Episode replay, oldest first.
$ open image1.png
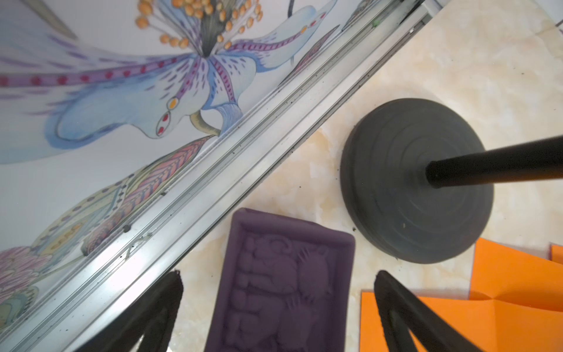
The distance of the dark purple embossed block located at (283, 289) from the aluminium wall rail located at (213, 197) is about 12.1 cm.
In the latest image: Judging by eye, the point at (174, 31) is 7.9 cm from the camera.
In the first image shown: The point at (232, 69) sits 12.5 cm from the camera.
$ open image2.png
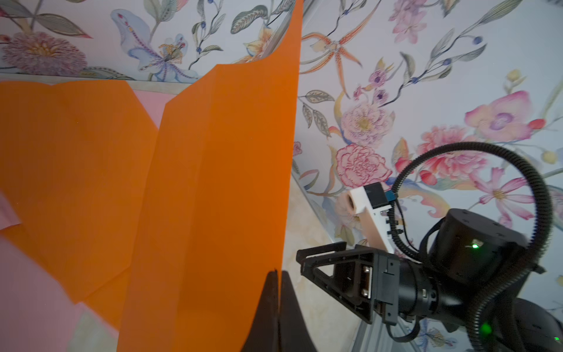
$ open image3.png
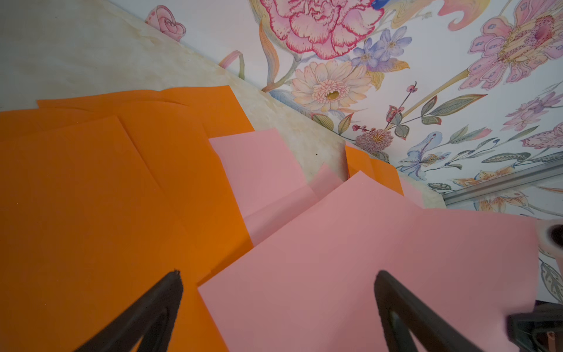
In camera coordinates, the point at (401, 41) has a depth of 28.6 cm.
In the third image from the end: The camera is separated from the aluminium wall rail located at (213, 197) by 18.0 cm.
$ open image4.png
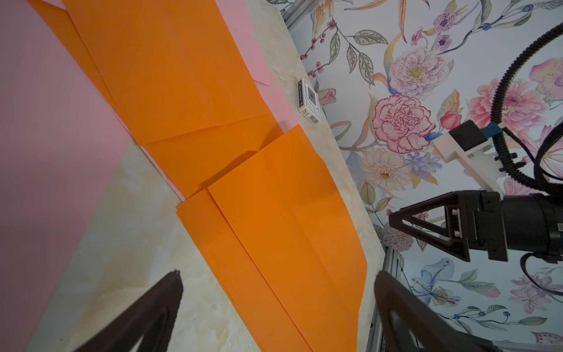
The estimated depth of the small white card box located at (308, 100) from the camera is 44.4 cm.
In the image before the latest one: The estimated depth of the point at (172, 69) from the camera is 26.7 cm.
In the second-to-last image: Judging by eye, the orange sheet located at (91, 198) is 16.3 cm from the camera.
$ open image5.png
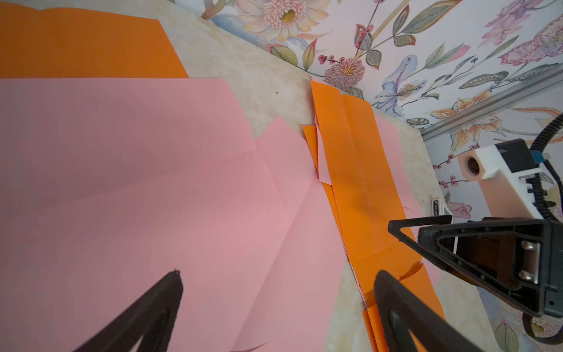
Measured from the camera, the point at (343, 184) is 33.4 cm away.
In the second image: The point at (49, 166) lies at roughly 26.8 cm from the camera.
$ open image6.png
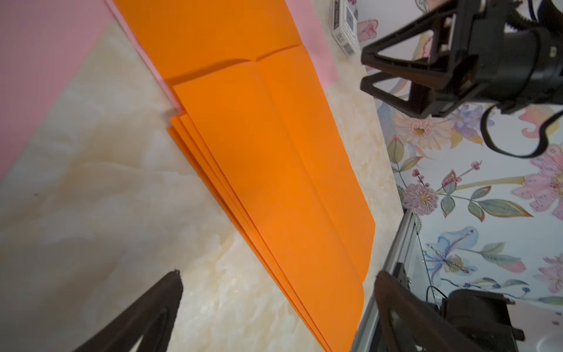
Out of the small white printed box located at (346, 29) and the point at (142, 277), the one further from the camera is the small white printed box located at (346, 29).
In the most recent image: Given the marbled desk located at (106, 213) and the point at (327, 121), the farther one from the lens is the point at (327, 121).
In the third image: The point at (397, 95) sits 36.3 cm from the camera.
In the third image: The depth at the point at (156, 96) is 23.7 cm.
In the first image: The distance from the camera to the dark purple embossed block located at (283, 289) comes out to 7.7 cm.
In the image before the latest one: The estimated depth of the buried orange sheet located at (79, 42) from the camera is 18.7 cm.
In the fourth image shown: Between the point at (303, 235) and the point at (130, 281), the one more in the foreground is the point at (130, 281).
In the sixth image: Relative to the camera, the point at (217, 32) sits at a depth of 17.2 cm.
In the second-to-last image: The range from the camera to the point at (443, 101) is 55.5 cm.
